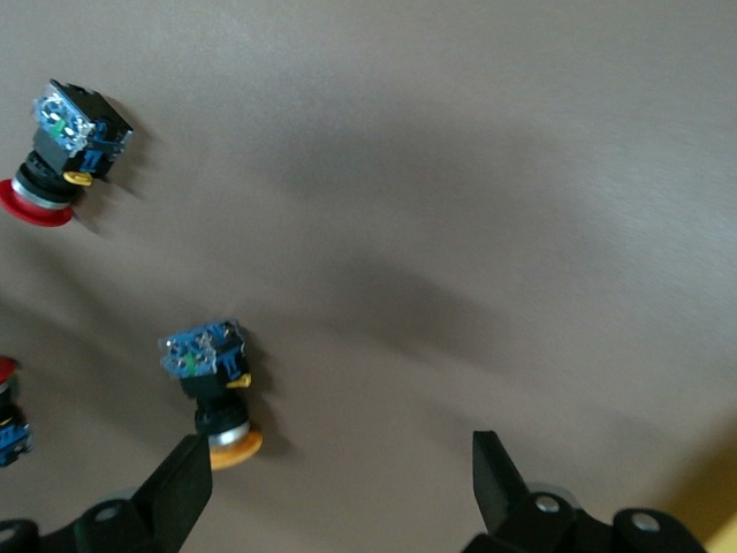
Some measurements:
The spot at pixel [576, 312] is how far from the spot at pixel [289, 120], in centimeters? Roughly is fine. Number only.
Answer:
17
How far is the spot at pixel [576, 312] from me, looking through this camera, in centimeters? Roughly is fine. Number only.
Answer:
20
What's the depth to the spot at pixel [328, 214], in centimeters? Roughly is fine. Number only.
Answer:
23
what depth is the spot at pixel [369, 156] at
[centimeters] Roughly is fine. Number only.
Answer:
22
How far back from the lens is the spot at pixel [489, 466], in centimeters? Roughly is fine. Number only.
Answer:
12
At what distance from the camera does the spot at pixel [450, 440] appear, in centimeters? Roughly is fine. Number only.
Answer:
24
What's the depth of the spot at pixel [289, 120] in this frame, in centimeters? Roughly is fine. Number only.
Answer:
23
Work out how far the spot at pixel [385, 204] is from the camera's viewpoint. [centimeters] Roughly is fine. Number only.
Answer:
22
